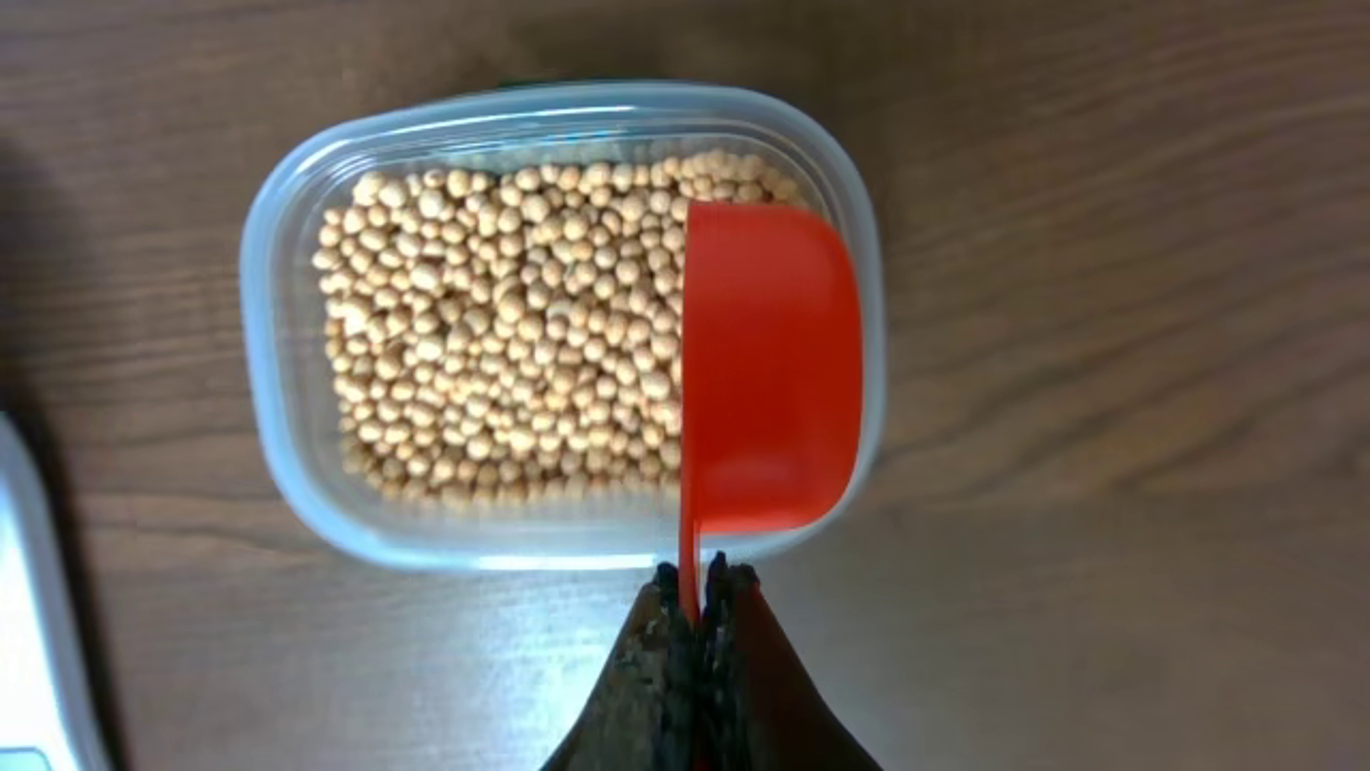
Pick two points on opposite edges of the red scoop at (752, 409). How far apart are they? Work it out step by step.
Physical size ≈ 2.6 cm
Endpoints: (684, 408), (859, 411)
Apparent size = sqrt((859 - 684)^2 + (411 - 408)^2) = 175 px
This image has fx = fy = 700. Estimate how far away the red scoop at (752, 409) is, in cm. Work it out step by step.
Distance from the camera = focal length * physical size / apparent size = 700 * 2.6 / 175 = 10.4 cm
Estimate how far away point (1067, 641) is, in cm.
24.4
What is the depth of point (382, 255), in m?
0.184
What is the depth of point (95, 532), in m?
0.264
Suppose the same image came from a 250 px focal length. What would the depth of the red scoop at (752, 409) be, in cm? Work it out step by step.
Distance from the camera = focal length * physical size / apparent size = 250 * 2.6 / 175 = 3.7 cm
